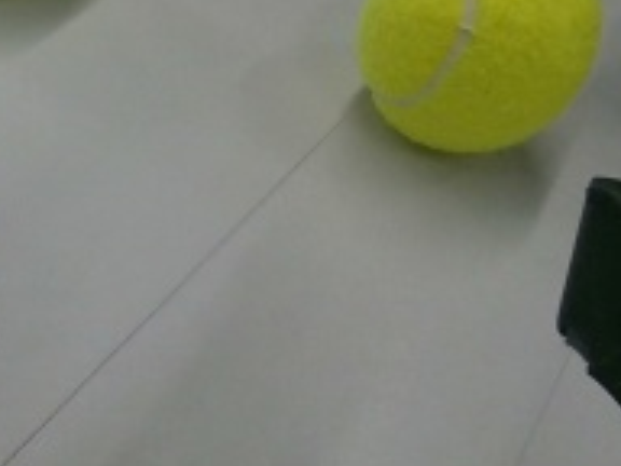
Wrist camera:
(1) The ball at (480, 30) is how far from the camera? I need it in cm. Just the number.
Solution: 18.5
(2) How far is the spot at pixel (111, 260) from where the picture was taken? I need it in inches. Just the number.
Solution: 7.0
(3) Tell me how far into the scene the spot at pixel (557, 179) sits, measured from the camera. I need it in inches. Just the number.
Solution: 9.4
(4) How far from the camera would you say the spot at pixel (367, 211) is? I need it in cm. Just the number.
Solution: 21.1
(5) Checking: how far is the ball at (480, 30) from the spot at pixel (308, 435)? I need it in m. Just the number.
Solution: 0.109
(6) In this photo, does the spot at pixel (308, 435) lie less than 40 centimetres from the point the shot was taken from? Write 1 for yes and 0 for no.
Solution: 1
